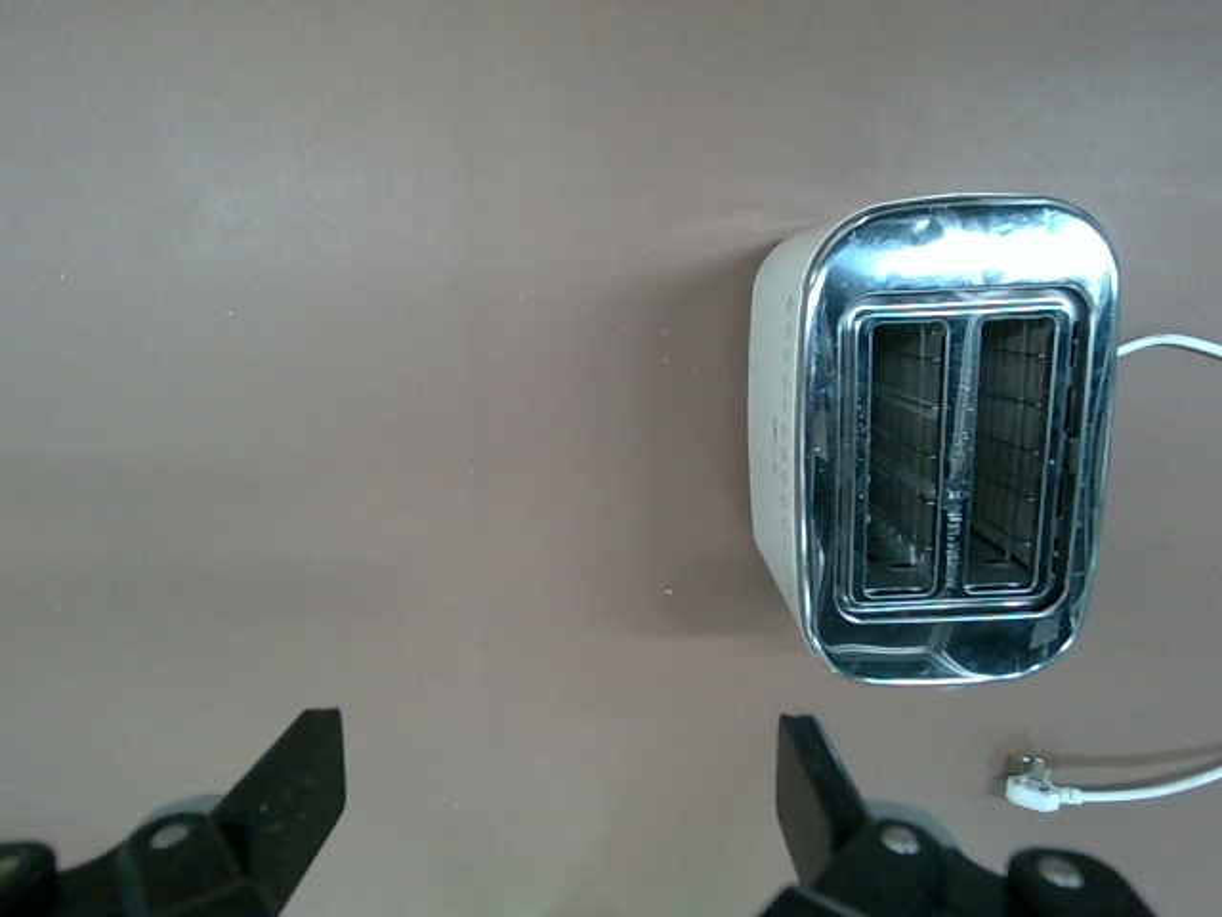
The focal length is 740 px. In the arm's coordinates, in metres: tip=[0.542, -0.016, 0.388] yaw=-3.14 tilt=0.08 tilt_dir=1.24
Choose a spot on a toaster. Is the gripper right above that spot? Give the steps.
Toaster: pixel (948, 440)
Going straight down, the gripper lands at: (609, 441)
Offset right in the picture ≈ 0.172 m
Offset up in the picture ≈ 0.030 m
Picture right, in the arm's axes = (cos(yaw), sin(yaw)) = (cos(-3.14), sin(-3.14)) = (-1.000, -0.002)
Picture up, in the arm's axes = (-sin(yaw), cos(yaw)) = (0.002, -1.000)
Move = offset right × picture right + offset up × picture up = 0.172 × (-1.000, -0.002) + 0.030 × (0.002, -1.000) = (-0.172, -0.030) m
New position = tip + move = (0.542, -0.016) + (-0.172, -0.030) = (0.370, -0.046) m
Distance to move = √((-0.172)² + (-0.030)²) = 0.175 m
Lined up (within 0.02 m)? 0.175 ≥ 0.02, so no
